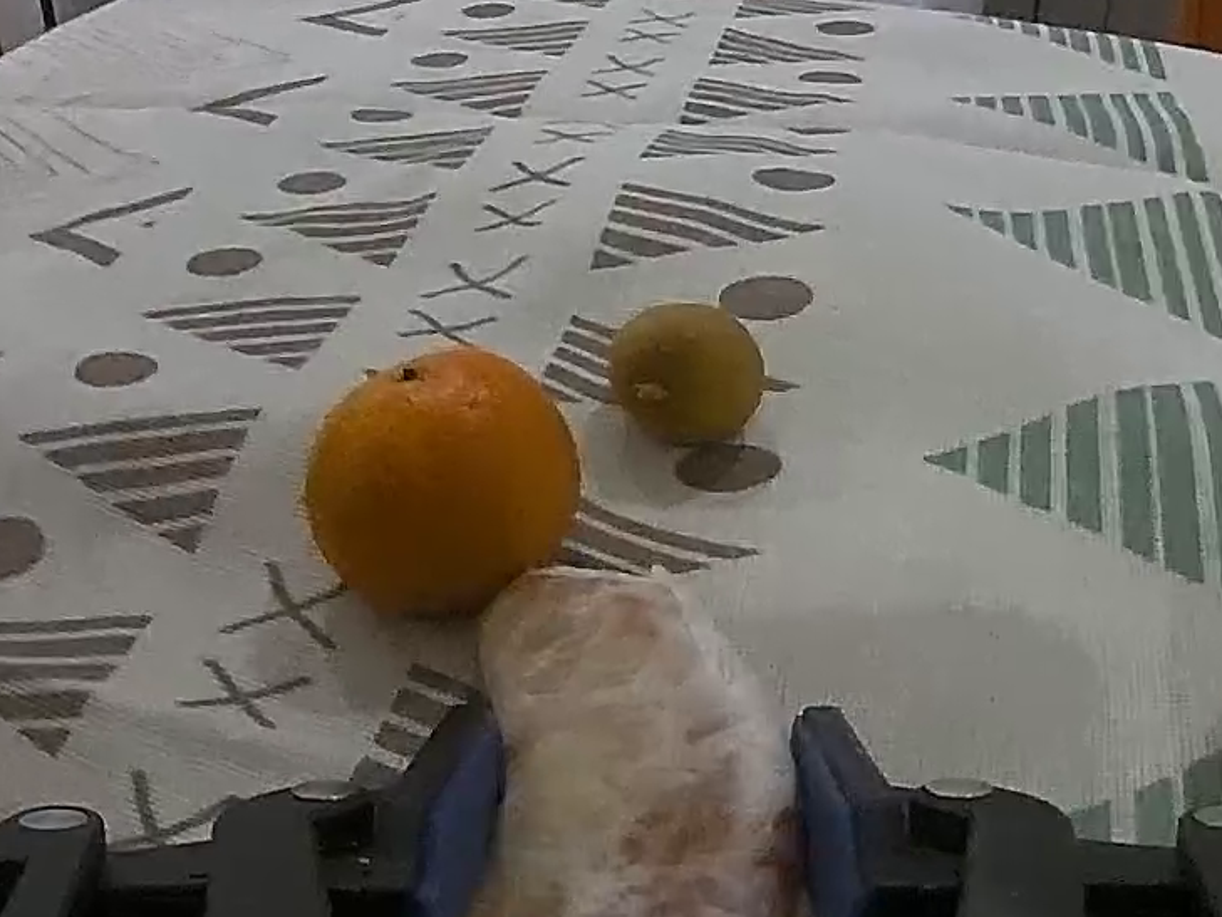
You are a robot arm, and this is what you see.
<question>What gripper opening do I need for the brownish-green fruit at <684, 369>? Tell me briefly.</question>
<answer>Probably around 2.8cm.</answer>
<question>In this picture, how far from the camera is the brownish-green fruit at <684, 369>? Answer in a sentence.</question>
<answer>The camera is 21.9cm from the brownish-green fruit at <684, 369>.</answer>
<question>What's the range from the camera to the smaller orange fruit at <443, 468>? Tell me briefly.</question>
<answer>Estimated at 18.1cm.</answer>
